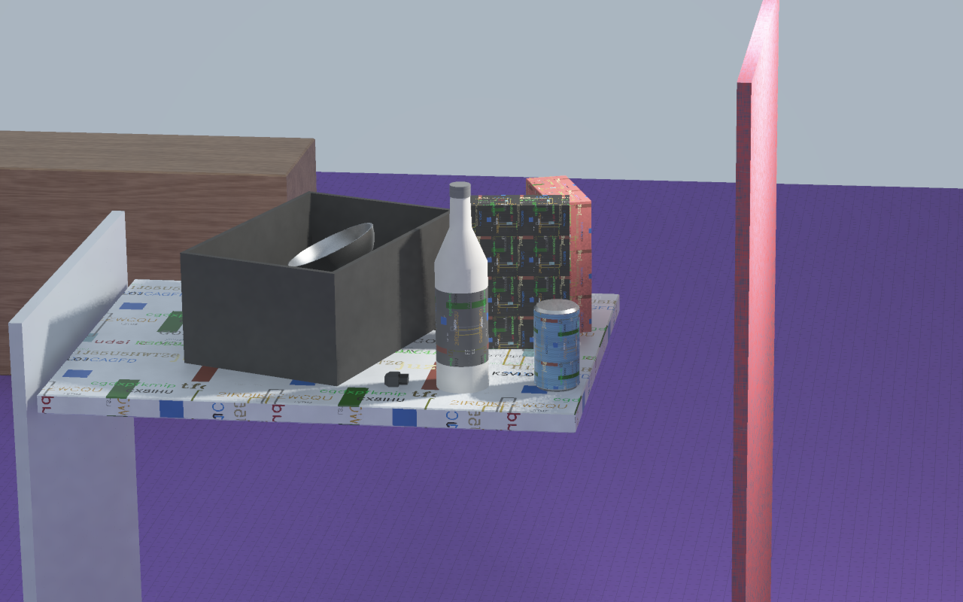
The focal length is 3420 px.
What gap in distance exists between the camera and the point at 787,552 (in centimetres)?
690.2

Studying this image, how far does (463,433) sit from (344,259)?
2558mm

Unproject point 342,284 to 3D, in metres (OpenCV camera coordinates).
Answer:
(-0.200, -0.024, 4.925)

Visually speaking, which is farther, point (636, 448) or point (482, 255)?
point (636, 448)

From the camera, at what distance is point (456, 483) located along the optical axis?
7315mm

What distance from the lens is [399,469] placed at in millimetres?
7406

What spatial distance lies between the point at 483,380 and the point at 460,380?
0.036 metres

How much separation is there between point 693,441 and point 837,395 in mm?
465

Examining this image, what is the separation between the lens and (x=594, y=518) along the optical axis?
710.5 cm

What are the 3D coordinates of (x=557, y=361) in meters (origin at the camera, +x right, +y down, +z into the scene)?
(0.109, 0.087, 4.894)

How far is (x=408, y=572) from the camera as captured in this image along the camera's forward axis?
22.389 ft

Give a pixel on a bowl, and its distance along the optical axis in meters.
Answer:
(337, 249), 5.224 meters

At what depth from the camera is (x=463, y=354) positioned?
4893mm

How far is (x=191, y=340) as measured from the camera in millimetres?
5045

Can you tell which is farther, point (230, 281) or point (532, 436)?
point (532, 436)

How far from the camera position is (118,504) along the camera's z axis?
5482 millimetres

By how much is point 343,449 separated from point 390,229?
230.4 cm

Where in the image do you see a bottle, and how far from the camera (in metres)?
(461, 302), 4.871 metres
